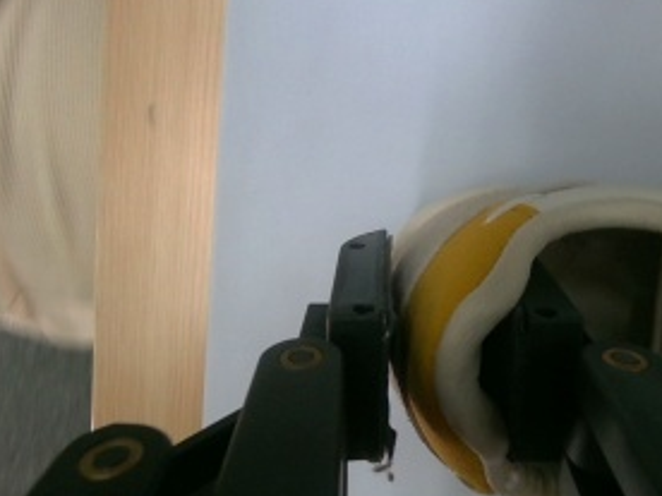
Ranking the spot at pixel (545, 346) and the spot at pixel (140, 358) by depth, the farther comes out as the spot at pixel (140, 358).
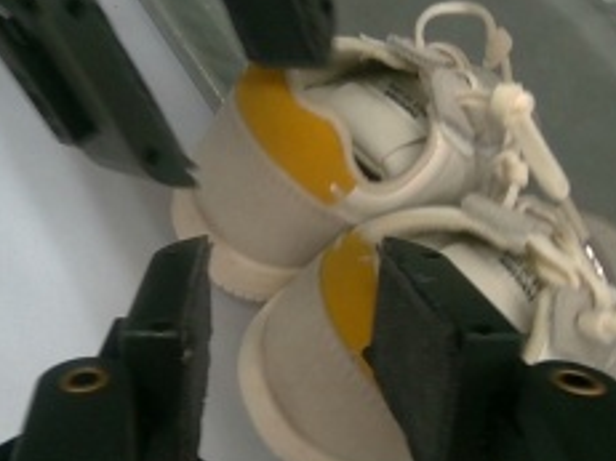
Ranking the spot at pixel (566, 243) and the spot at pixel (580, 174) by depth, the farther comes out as the spot at pixel (580, 174).
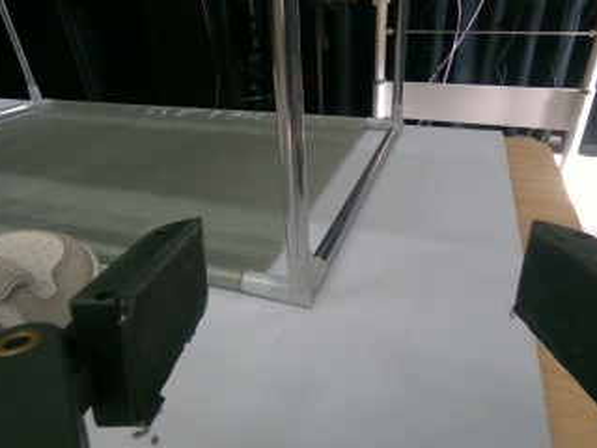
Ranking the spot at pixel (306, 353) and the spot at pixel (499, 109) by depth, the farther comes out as the spot at pixel (499, 109).
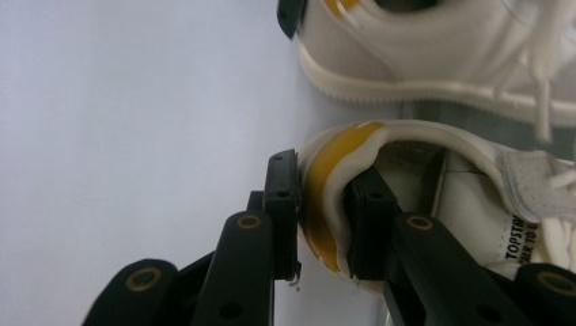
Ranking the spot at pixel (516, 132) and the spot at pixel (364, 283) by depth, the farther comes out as the spot at pixel (516, 132).
